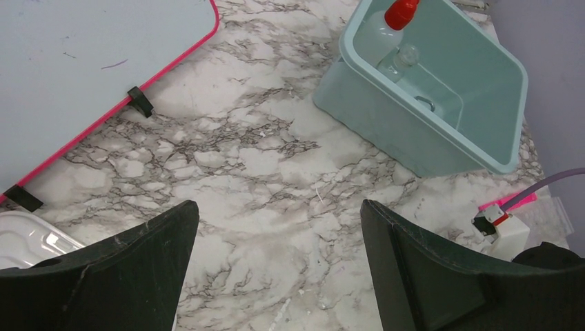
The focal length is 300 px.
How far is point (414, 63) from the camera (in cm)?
45.9
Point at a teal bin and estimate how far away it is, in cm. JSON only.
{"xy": [461, 138], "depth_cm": 37.0}
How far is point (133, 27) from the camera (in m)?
0.33
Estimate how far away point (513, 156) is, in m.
0.40
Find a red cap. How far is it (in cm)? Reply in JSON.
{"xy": [399, 15], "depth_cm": 40.3}
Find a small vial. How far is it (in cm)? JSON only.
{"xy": [399, 61], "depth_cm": 46.4}
